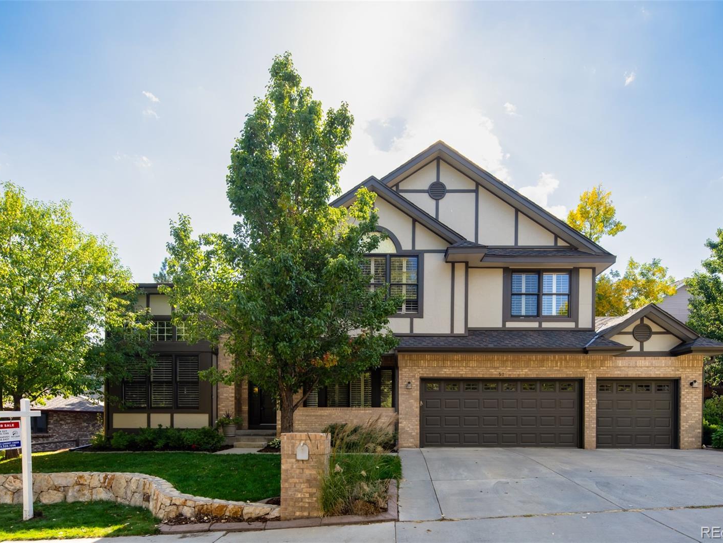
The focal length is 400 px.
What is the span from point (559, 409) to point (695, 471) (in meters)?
3.60

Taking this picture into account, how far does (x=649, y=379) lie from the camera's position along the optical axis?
11912mm

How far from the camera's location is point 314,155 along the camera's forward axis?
7925 millimetres

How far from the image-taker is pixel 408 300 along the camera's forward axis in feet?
41.0

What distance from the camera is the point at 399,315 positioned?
12410 mm

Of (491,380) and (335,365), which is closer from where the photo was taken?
(335,365)

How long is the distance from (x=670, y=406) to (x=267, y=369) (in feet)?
39.8

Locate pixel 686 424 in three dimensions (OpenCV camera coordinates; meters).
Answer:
(9.68, 4.54, 11.68)

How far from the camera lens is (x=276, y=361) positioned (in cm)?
765

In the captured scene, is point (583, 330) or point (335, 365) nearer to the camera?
point (335, 365)

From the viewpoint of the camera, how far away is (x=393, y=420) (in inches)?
432

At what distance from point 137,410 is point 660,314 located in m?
16.7

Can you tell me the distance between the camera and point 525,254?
12.6 metres

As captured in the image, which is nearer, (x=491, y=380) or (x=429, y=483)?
(x=429, y=483)

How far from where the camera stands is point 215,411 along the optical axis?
43.9ft

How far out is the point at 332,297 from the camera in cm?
745

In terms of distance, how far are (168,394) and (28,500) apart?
5.76 metres

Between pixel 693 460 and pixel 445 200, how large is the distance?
9795 mm

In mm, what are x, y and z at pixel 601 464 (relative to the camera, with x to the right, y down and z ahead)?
(5786, 4641, 9528)

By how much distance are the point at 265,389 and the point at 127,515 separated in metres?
3.25

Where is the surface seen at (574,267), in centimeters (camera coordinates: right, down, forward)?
(681, -13, 1265)
